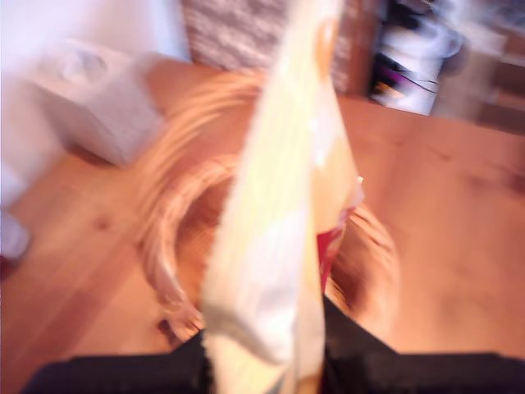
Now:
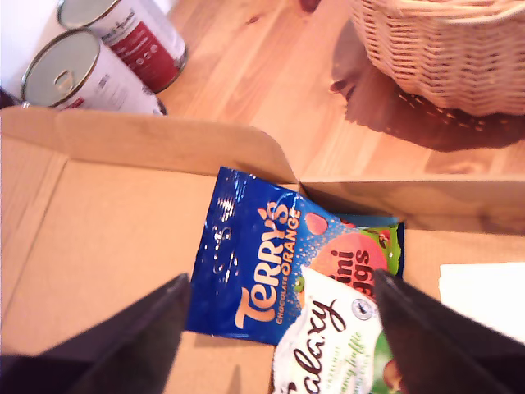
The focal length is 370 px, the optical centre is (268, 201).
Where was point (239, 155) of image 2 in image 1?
out of view
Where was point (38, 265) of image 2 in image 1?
out of view
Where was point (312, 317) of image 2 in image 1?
out of view
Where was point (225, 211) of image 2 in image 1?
out of view
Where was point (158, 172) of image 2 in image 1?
out of view
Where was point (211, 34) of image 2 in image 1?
[59, 231]
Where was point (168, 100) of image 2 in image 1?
out of view
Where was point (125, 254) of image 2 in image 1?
out of view
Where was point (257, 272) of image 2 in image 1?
out of view
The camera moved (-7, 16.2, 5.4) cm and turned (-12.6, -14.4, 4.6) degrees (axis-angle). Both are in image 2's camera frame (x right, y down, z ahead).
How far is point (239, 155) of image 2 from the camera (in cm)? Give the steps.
Same point in image 1: out of view, so can't triangulate
Estimated depth ≈ 26.5 cm
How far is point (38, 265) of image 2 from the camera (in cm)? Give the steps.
Same point in image 1: out of view, so can't triangulate
Estimated depth ≈ 28.6 cm
